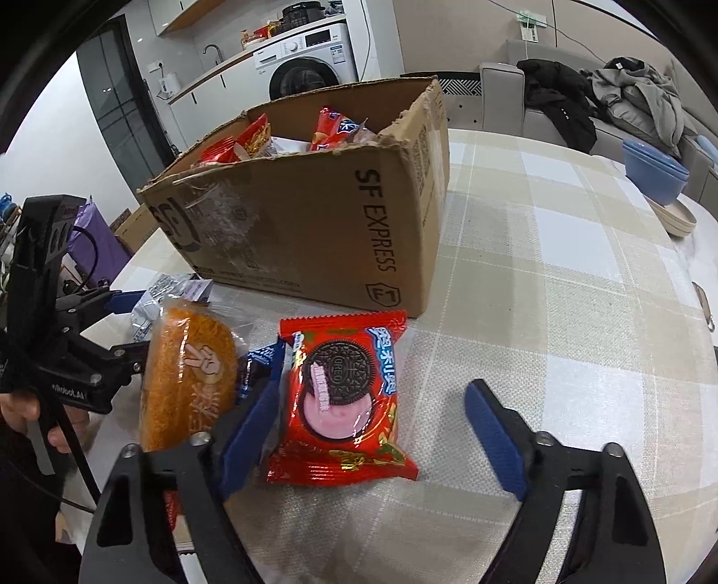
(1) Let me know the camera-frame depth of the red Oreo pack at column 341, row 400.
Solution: 0.111 m
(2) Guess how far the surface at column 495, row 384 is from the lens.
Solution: 0.131 m
